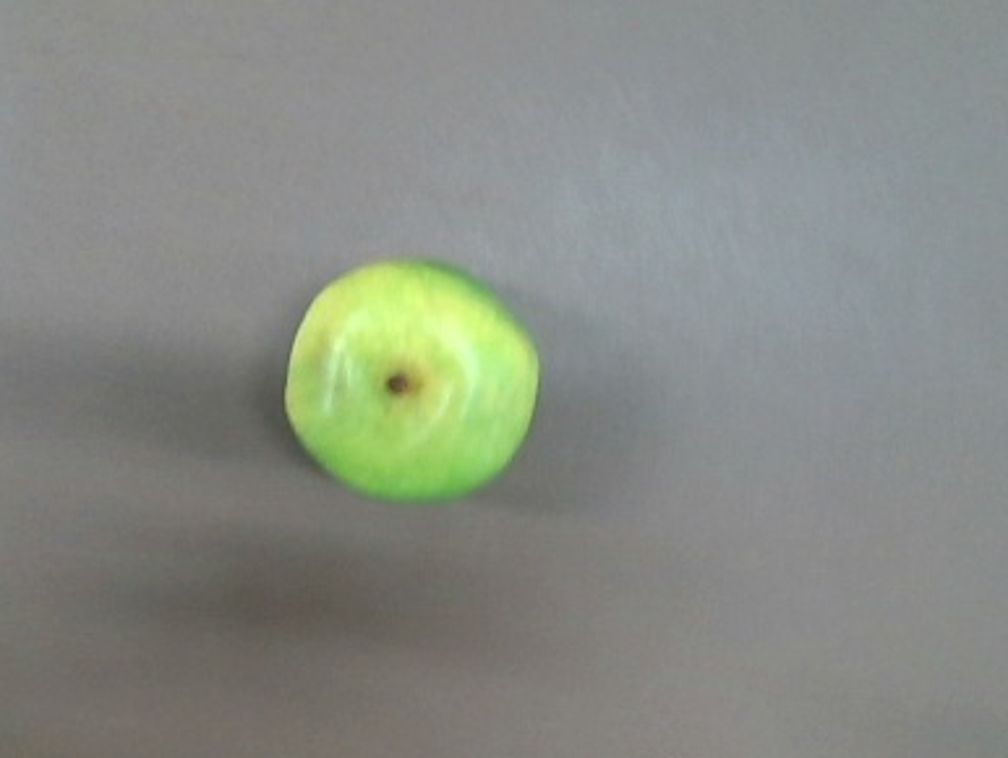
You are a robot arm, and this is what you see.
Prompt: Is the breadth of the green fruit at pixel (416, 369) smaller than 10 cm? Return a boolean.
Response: true

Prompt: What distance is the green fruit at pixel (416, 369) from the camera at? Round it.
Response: 29 cm from the camera.

